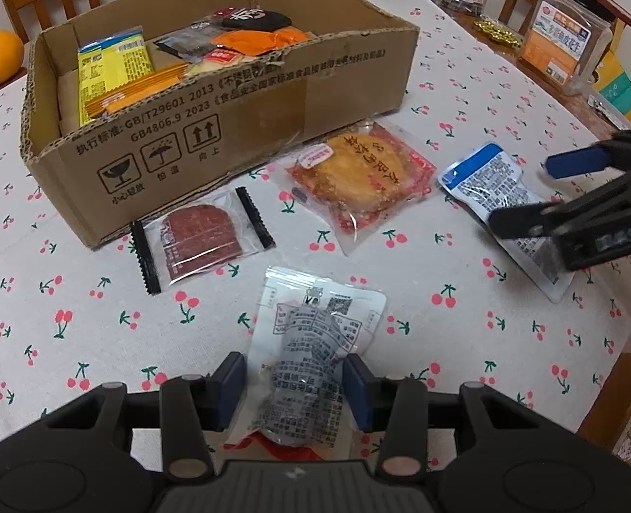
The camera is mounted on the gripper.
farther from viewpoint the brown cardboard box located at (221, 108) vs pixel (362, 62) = pixel (362, 62)
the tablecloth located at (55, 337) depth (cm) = 15.6
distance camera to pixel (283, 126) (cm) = 20.8
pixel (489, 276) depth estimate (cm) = 19.8
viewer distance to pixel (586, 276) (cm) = 20.4
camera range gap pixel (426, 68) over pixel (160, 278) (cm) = 13.8
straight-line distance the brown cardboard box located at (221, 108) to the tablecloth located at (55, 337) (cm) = 15.2
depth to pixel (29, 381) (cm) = 14.1
